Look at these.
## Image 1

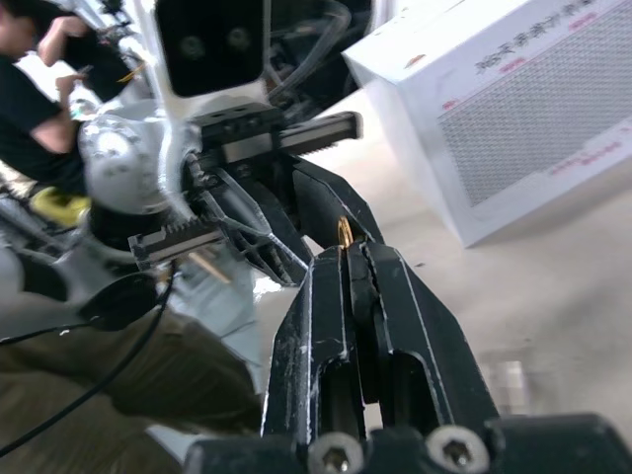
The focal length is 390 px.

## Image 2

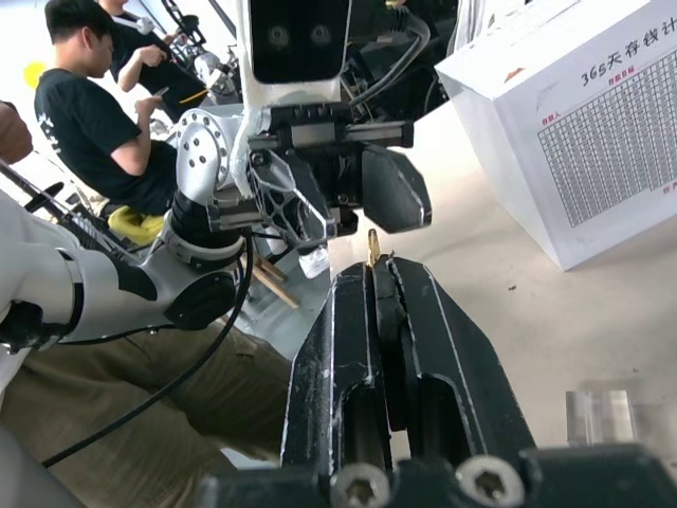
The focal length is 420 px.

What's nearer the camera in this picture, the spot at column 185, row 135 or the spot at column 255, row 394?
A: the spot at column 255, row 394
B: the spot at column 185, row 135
B
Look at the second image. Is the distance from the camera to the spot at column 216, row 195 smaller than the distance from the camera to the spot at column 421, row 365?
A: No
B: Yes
A
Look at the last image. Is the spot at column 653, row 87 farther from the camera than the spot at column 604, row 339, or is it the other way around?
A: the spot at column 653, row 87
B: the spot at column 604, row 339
B
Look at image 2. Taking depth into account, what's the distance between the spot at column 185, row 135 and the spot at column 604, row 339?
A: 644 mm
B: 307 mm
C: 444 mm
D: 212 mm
B
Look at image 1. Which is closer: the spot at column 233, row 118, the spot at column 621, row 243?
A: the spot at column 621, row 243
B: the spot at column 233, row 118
B
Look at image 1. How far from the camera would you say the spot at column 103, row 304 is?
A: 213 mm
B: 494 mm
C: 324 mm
C
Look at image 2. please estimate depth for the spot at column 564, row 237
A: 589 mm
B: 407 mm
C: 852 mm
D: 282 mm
D
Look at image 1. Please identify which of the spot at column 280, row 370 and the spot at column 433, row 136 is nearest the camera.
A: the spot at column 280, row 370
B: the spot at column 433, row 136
A
